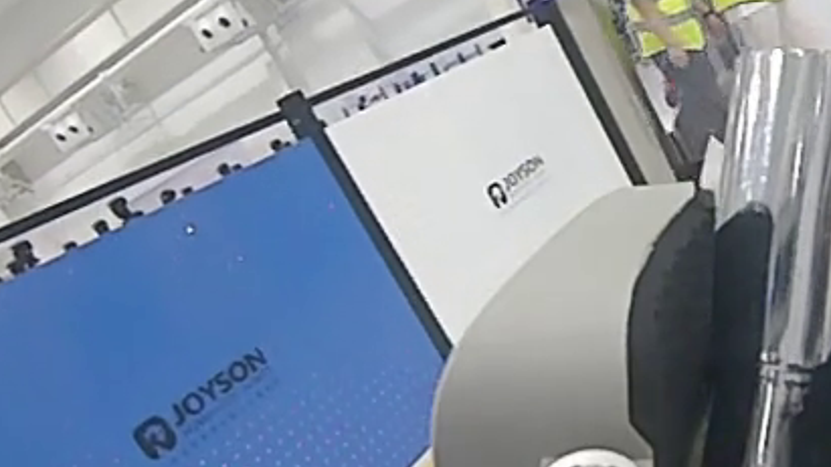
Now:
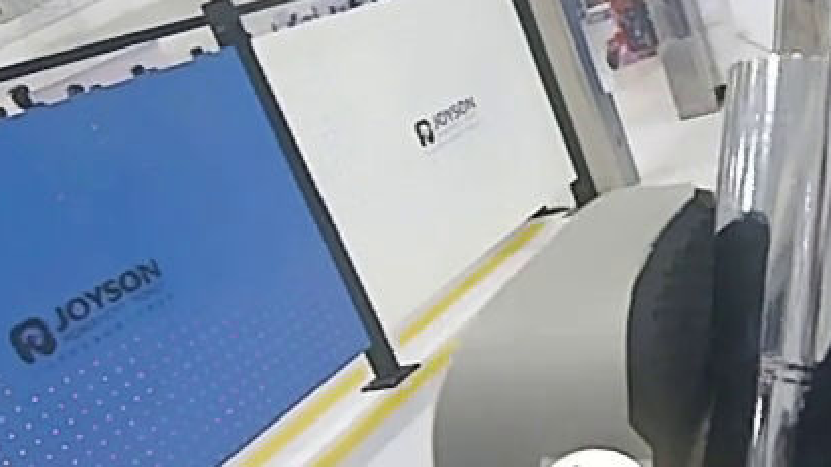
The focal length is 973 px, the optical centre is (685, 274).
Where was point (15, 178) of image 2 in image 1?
[121, 286]
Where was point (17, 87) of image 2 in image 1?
[115, 201]
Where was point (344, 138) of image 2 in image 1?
[422, 210]
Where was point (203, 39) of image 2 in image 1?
[281, 132]
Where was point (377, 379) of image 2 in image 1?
hidden
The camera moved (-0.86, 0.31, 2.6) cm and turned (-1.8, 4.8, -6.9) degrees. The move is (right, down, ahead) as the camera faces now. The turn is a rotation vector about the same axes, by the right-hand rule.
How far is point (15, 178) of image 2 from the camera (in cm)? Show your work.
Same point in image 1: (121, 286)
Lens distortion: too large to triangulate
Depth ~ 205.2 cm
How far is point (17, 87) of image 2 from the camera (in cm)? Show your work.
Same point in image 1: (115, 201)
Lens distortion: too large to triangulate
Depth ~ 209.5 cm
